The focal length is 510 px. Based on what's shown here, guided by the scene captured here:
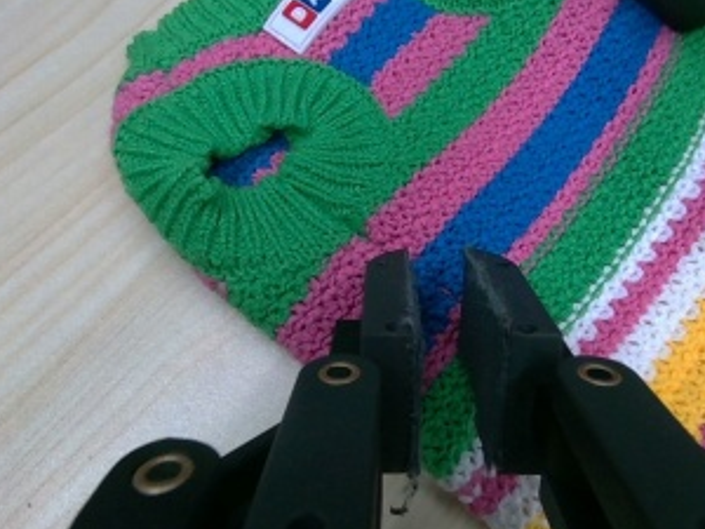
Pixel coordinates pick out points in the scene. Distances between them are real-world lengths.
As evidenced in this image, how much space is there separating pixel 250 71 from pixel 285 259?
53mm

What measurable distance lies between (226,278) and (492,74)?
7.8 cm

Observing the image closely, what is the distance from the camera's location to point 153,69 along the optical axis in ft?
0.417

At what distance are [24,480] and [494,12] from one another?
0.508ft

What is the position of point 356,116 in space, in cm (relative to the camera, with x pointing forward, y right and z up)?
(11.5, 0.1, 3.3)

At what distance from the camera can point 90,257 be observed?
5.16 inches

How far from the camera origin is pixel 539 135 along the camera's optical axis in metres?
0.109

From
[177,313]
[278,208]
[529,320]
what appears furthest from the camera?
[177,313]

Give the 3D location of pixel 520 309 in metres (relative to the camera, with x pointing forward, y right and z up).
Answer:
(0.075, 0.025, -0.007)

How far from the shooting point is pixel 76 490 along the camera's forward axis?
11.1 cm

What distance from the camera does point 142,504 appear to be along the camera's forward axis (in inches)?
2.16

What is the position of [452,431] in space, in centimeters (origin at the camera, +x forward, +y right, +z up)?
(8.7, 1.7, -2.9)

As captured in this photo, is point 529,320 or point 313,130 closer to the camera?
point 529,320

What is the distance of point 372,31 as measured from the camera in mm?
130

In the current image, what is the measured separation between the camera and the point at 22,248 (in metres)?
0.134

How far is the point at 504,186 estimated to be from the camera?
103 millimetres

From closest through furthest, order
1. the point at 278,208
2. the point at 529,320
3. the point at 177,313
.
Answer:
the point at 529,320 < the point at 278,208 < the point at 177,313

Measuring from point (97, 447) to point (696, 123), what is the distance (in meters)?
0.148

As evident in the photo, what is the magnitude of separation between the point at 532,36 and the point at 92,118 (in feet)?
0.395

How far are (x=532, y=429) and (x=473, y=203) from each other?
48mm

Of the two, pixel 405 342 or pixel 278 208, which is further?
pixel 278 208

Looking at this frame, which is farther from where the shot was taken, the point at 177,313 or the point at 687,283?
the point at 177,313

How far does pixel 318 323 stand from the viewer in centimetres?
9.6
